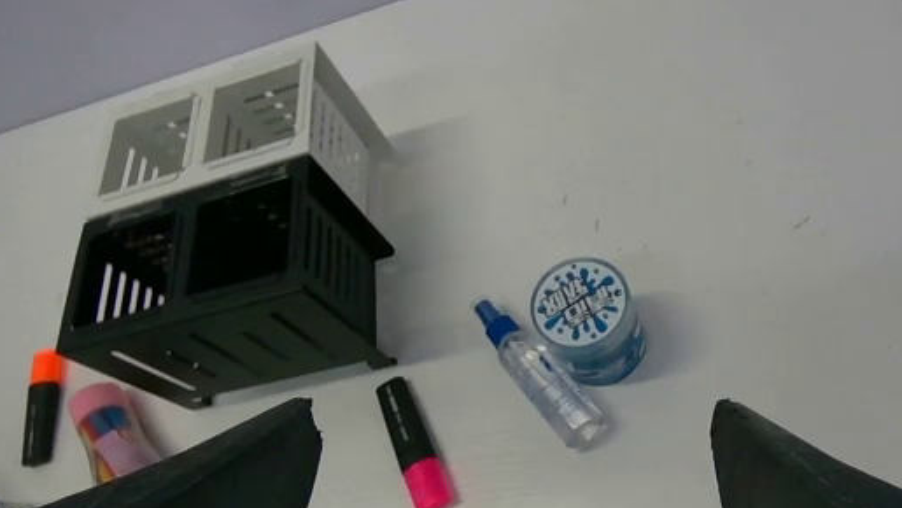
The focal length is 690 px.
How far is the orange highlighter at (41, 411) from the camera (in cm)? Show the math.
Physical span ≈ 10.7 cm
Endpoints: (34, 465), (51, 349)
Apparent span = √((51 - 34)² + (465 - 349)²) = 117 px
Depth = focal length × physical span / apparent span = 690 × 10.7 / 117 = 63.1 cm
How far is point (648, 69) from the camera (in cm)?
57.6
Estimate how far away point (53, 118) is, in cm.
78.5
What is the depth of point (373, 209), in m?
0.578
